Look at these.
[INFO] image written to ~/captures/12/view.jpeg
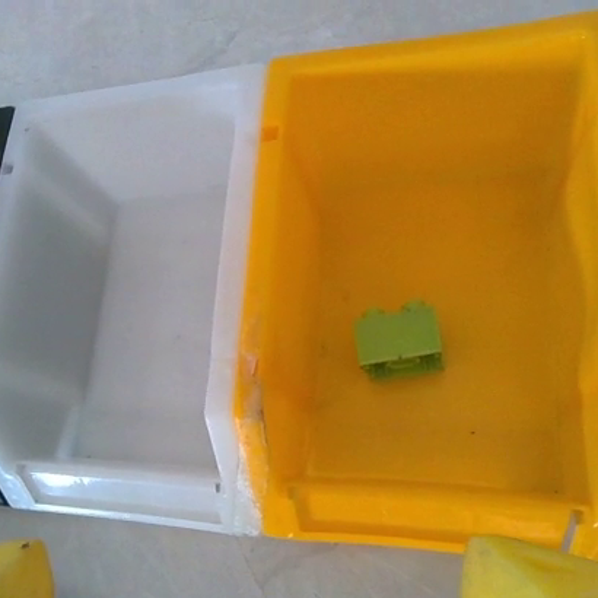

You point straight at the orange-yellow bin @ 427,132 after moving 7.4 cm to the right and 5.0 cm up.
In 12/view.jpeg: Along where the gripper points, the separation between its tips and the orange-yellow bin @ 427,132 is 18.9 cm.
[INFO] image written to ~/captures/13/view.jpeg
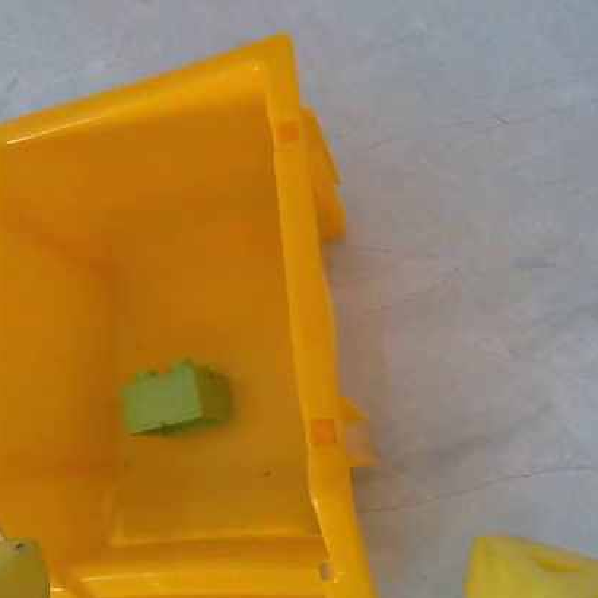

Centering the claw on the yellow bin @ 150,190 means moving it 4.3 cm to the left and 2.6 cm up.
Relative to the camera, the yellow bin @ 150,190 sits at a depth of 24.6 cm.
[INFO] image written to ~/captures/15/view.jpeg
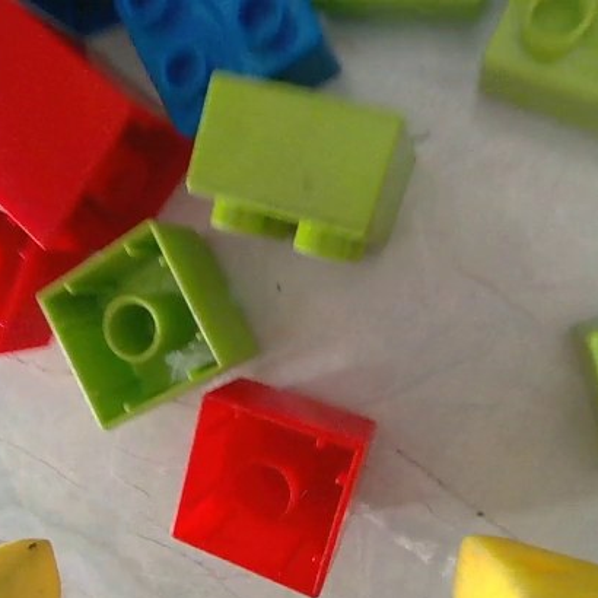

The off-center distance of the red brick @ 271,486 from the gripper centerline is 0.4 cm to the right.
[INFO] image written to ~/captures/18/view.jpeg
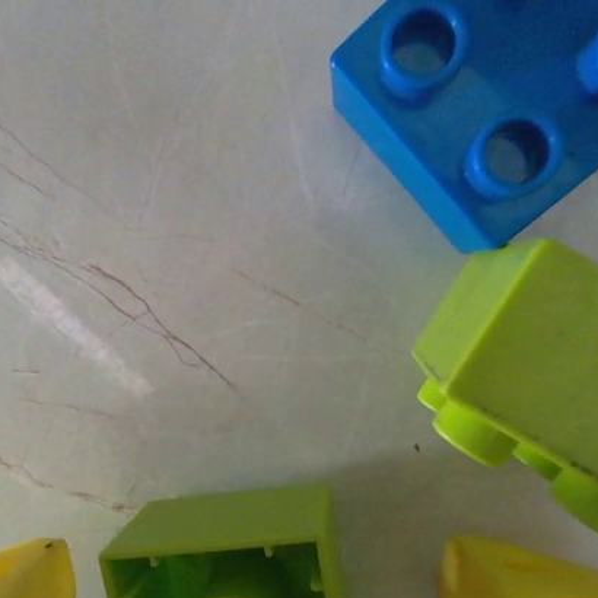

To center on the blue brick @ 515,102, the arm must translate right.
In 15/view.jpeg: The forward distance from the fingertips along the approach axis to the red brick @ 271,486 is 2.2 cm.
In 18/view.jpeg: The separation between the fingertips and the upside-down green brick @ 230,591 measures 1.1 cm.
